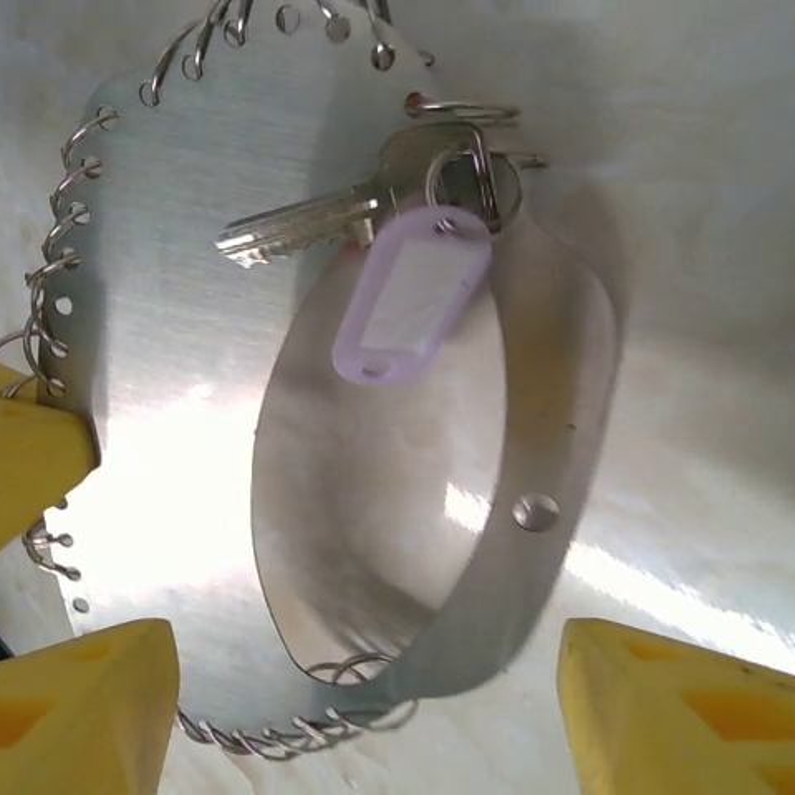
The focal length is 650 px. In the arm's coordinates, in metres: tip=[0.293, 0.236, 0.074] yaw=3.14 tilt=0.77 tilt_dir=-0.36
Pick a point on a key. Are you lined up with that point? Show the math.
Key: at (351, 214)
Where the gripper would land if it went straight down: (567, 522)
Error right in the image ~ -0.028 m
Error up in the image ~ 0.063 m
Image right, in the arm's axes = (cos(yaw), sin(yaw)) = (cos(3.14), sin(3.14)) = (-1.000, 0.002)
Image up, in the arm's axes = (-sin(yaw), cos(yaw)) = (-0.002, -1.000)
Move = error right * image right + error up * image up = -0.028 * (-1.000, 0.002) + 0.063 * (-0.002, -1.000) = (0.028, -0.063) m
Goal = tip + move = (0.293, 0.236) + (0.028, -0.063) = (0.321, 0.173) m
Length of the move = sqrt(0.028**2 + (-0.063)**2) = 0.069 m
Lined up (within 0.02 m)? 0.069 >= 0.02, so no
